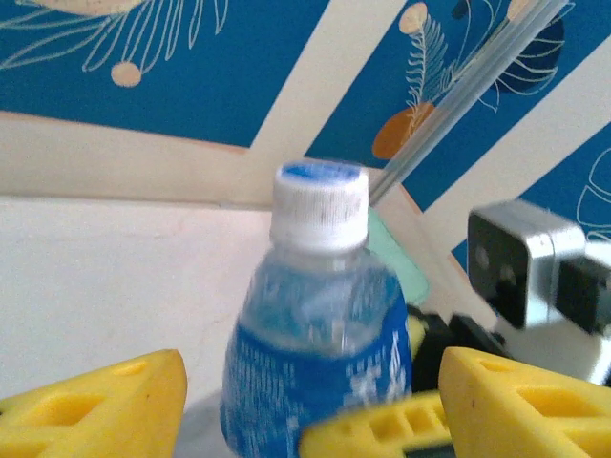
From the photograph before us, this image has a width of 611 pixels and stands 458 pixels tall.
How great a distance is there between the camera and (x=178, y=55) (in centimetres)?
49.6

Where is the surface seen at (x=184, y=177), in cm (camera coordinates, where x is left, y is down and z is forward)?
(21.8, -9.1, 67.2)

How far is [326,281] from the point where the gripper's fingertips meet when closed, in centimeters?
3.2

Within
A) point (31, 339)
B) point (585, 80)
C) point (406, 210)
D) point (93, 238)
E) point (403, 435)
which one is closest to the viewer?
point (403, 435)

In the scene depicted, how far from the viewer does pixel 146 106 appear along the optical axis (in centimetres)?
53.3

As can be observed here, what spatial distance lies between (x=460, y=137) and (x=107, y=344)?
763 millimetres

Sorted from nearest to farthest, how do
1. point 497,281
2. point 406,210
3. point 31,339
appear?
point 497,281, point 31,339, point 406,210

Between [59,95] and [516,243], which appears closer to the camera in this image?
[516,243]

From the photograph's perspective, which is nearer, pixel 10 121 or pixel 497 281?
pixel 497 281

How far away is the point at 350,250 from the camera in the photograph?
4.70 inches

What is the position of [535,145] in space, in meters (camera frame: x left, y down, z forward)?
(-0.434, -0.157, 0.704)

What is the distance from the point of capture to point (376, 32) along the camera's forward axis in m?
0.598

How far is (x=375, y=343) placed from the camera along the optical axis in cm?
12.2

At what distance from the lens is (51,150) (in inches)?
20.59

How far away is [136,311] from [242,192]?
1.101ft

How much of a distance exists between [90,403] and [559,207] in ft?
2.577

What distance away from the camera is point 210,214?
2.315 feet

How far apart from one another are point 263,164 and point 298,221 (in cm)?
63.5

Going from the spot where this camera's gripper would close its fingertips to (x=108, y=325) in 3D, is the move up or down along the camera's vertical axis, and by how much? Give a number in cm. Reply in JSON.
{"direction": "down", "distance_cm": 9.1}

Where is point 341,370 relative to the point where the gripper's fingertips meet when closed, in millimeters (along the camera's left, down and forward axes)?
(-10, 10, 25)

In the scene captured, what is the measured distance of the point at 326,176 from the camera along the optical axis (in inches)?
4.63

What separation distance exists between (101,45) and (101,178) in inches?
8.71

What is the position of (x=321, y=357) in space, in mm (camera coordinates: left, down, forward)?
(-5, 40, 116)

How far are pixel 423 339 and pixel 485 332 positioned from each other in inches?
1.25

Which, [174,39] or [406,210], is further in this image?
[406,210]

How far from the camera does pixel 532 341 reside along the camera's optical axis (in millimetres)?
161

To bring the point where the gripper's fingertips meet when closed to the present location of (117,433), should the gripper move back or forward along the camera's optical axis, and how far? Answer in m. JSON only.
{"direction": "back", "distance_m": 0.030}
